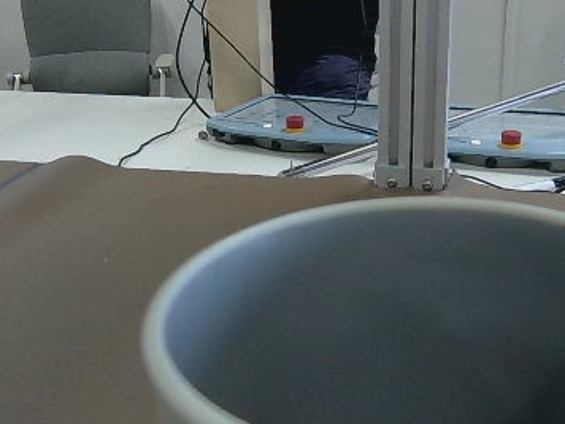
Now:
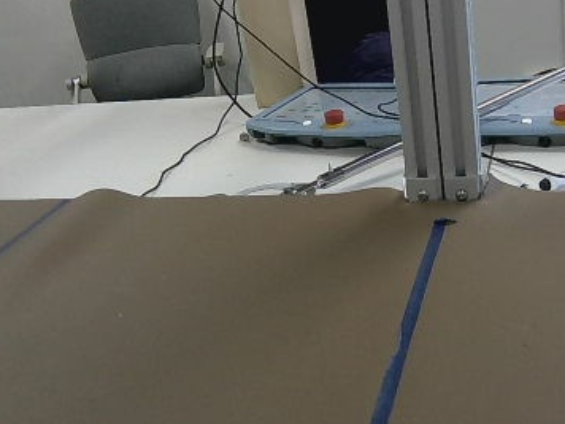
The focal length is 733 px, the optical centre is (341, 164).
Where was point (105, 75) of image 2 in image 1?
[48, 73]
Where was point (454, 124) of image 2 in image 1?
[427, 122]
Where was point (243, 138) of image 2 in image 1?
[201, 136]
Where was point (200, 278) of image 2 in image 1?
[182, 236]
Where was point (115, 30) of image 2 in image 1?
[64, 30]
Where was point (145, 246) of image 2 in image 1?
[124, 207]
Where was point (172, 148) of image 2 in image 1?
[129, 139]
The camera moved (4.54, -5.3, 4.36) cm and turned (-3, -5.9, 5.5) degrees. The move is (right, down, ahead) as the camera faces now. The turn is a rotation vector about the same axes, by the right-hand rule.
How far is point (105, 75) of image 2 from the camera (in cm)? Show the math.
Same point in image 1: (48, 73)
Lens distortion: small
Without the rotation = (48, 73) rotated by (3, 5.9, -5.5) degrees = (122, 62)
Shift in x = 122 - 105 = 17 px
Pixels from centre = 122 - 341 = -219 px
Depth = (focal length · move right - pixels from centre · move ahead) / shift = (733 · 4.54 - (-219) · 4.36) / 17 = (3327.82 - (-954.84)) / 17 = 4282.66 / 17 = 251.9 cm
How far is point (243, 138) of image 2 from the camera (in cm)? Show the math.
Same point in image 1: (201, 136)
Lens distortion: small
Without the rotation = (201, 136) rotated by (3, 5.9, -5.5) degrees = (274, 108)
Shift in x = 274 - 243 = 31 px
Pixels from centre = 274 - 341 = -67 px
Depth = (focal length · move right - pixels from centre · move ahead) / shift = (733 · 4.54 - (-67) · 4.36) / 31 = (3327.82 - (-292.12)) / 31 = 3619.94 / 31 = 116.8 cm
